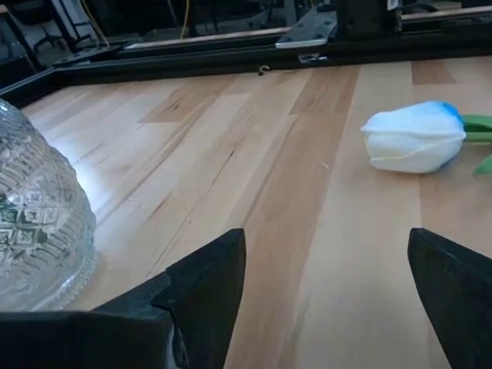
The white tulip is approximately 3.1cm in width.
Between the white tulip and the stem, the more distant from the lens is the stem.
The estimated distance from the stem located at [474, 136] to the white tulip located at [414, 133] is 4.5cm.
